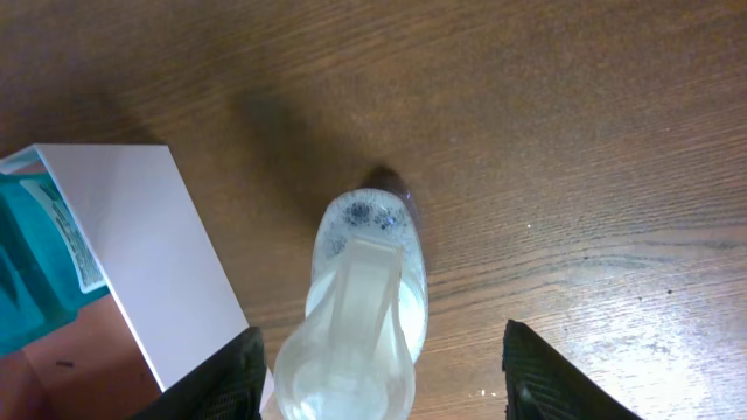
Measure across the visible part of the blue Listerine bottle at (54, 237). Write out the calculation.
Real size ≈ 6.5 cm
Endpoints: (54, 184), (54, 328)
Size in pixels = 328 - 184 = 144 px
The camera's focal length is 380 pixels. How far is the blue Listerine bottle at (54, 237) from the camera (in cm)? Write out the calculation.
Depth = focal length * real size / size in pixels = 380 * 6.5 / 144 = 17.2 cm
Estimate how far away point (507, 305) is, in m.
0.252
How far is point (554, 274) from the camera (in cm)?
24.5
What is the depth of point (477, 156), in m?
0.238
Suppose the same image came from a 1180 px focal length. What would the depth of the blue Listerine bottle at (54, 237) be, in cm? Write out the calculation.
Depth = focal length * real size / size in pixels = 1180 * 6.5 / 144 = 53.3 cm
